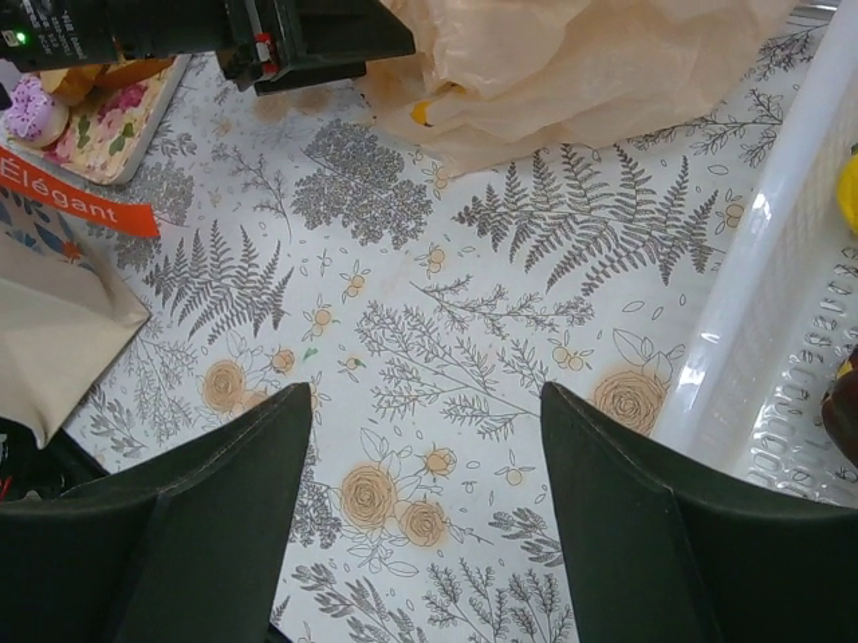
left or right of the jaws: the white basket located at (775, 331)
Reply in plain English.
I'd say right.

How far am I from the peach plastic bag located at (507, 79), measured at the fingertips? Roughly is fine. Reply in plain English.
My estimate: 8 inches.

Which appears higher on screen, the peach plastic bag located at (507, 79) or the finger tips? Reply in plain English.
In the shot, the peach plastic bag located at (507, 79) appears higher than the finger tips.

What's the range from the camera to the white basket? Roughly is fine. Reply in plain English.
I'd say 10 inches.

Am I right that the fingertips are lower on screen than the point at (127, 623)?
No.

